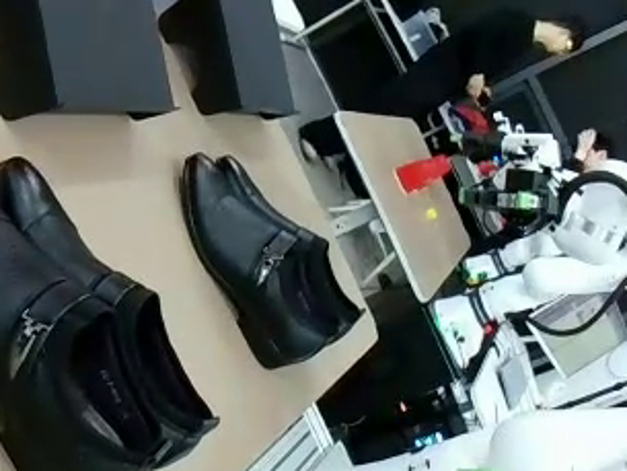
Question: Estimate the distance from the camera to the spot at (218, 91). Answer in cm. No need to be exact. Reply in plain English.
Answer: 100 centimetres.

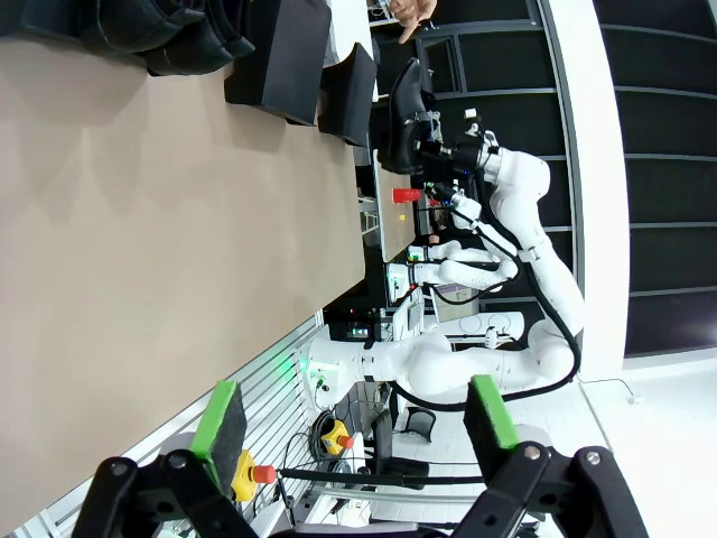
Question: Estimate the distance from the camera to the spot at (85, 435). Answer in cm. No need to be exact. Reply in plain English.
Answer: 29 centimetres.

